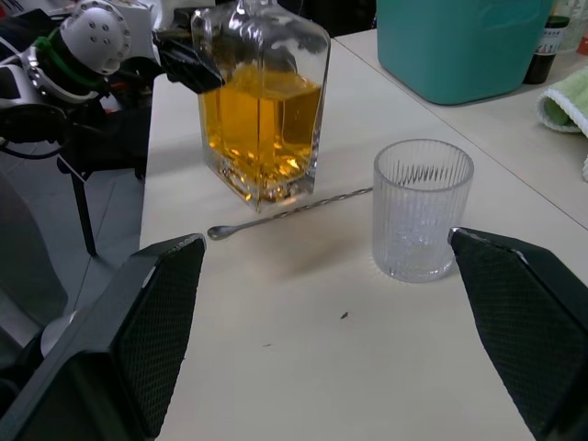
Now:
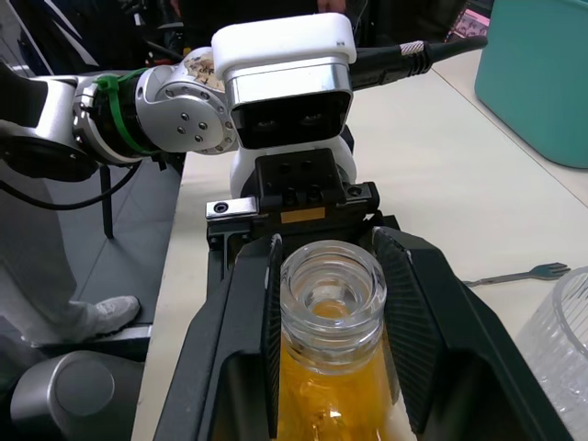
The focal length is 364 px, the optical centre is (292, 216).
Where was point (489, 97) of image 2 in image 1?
[389, 64]
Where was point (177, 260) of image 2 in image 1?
[152, 211]
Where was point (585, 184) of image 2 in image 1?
[457, 115]
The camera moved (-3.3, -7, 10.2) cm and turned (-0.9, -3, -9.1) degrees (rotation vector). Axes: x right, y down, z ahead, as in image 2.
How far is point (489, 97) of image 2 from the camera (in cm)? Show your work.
Same point in image 1: (389, 64)
Lens distortion: small
With the camera's turn undone = (389, 64) rotated by (0.9, 3, 9.1) degrees = (434, 74)
Parallax in x = 434 - 489 = -55 px
Pixels from centre = 434 - 292 = 142 px
Depth = (focal length · move right - pixels from centre · move ahead) / parallax = (364 · (-3.3) - 142 · 10.2) / (-55) = (-1201.2 - 1448.4) / (-55) = -2649.6 / (-55) = 48.2 cm
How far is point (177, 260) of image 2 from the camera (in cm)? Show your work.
Same point in image 1: (152, 211)
Lens distortion: small
With the camera's turn undone = (152, 211) rotated by (0.9, 3, 9.1) degrees = (176, 185)
Parallax in y = 185 - 260 = -75 px
Pixels from centre = 185 - 216 = -31 px
Depth = (focal length · move down - pixels from centre · move ahead) / parallax = (364 · (-7) - (-31) · 10.2) / (-75) = (-2548 - (-316.2)) / (-75) = -2231.8 / (-75) = 29.8 cm
